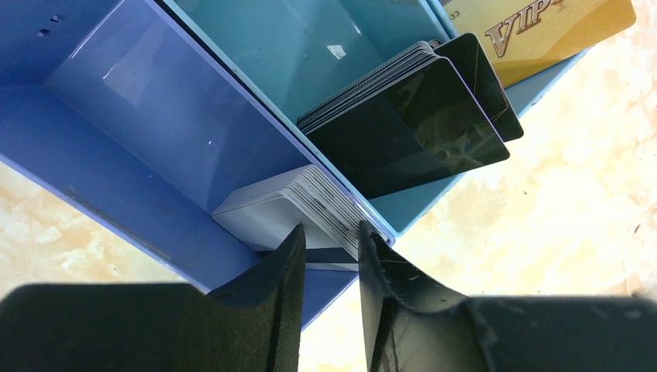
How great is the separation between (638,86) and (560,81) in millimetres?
79

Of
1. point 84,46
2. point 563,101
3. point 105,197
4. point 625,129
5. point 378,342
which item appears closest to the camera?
point 378,342

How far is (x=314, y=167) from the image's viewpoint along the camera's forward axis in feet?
0.443

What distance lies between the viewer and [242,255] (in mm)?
194

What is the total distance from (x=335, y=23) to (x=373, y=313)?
0.162 metres

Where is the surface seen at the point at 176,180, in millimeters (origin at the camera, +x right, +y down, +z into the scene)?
(-90, -3, 191)

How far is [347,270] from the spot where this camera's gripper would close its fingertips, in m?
0.025

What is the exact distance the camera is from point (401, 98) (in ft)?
0.451

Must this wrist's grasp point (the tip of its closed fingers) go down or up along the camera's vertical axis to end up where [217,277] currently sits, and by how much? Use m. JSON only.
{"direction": "down", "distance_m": 0.023}

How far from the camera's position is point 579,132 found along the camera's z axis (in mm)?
265

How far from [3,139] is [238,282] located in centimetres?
10.4

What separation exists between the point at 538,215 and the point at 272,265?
0.862ft

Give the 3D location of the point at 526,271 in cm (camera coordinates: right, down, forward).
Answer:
(17.1, 7.6, 29.5)

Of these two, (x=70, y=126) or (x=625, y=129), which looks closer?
(x=70, y=126)

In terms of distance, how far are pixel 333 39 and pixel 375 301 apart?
0.157 metres

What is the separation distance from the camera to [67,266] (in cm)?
19.3

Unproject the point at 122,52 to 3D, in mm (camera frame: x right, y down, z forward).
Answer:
(-106, -67, 166)

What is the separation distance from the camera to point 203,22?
0.565 ft

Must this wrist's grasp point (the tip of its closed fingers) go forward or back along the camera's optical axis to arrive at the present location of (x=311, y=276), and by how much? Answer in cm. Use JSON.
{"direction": "forward", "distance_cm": 2.4}

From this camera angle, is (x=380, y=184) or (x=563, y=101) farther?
(x=563, y=101)

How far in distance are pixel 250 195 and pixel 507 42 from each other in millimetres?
145

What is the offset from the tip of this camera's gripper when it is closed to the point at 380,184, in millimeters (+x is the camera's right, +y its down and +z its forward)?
(25, -20, 33)

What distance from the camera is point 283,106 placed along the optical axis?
0.194 meters

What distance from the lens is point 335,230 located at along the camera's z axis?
0.145 m

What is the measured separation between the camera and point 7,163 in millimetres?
111

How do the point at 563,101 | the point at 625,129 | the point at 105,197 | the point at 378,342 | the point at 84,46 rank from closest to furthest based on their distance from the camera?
the point at 378,342 < the point at 105,197 < the point at 84,46 < the point at 563,101 < the point at 625,129
